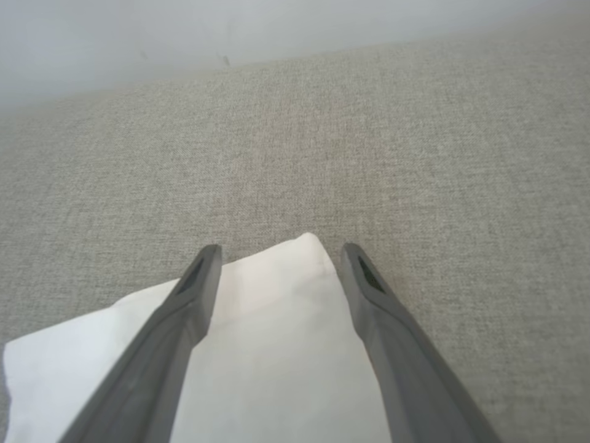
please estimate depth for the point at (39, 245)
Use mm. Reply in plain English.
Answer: The depth of the point at (39, 245) is 134 mm.
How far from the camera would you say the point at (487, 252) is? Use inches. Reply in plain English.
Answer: The camera sees the point at (487, 252) at a depth of 5.0 in.
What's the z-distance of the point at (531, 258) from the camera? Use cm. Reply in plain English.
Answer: From where the picture was taken, the point at (531, 258) is about 12.5 cm away.
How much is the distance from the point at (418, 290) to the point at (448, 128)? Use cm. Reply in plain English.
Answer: Between the point at (418, 290) and the point at (448, 128), the distance is 9.2 cm.
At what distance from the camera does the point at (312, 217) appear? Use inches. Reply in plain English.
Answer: Looking through the camera, the point at (312, 217) is about 5.3 in away.
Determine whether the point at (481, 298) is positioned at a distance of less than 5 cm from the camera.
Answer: Nope
